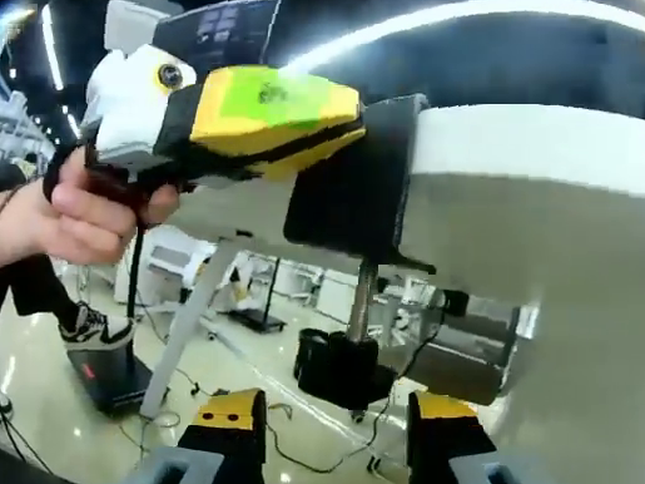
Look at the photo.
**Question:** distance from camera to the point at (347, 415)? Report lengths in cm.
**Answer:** It's 99.9 centimeters away.

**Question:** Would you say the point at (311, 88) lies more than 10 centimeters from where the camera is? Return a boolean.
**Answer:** False

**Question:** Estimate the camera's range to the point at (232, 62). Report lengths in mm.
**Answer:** Approximately 737 millimeters.

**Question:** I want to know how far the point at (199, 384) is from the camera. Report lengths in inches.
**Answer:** 38.3 inches, roughly.

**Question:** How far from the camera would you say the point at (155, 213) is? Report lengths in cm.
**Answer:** The camera is 11.3 centimeters from the point at (155, 213).

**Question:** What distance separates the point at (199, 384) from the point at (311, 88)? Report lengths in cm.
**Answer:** Approximately 125.8 centimeters.

